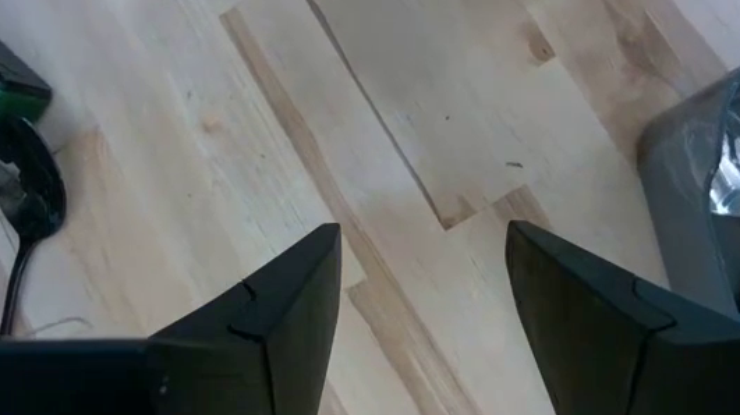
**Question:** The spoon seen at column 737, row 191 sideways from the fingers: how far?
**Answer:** Lining my fingers up with the spoon seen at column 737, row 191 takes a sideways move of 13.1 cm right.

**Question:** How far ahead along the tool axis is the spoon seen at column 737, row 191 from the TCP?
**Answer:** The axial distance from the jaws to the spoon seen at column 737, row 191 is 7.3 cm.

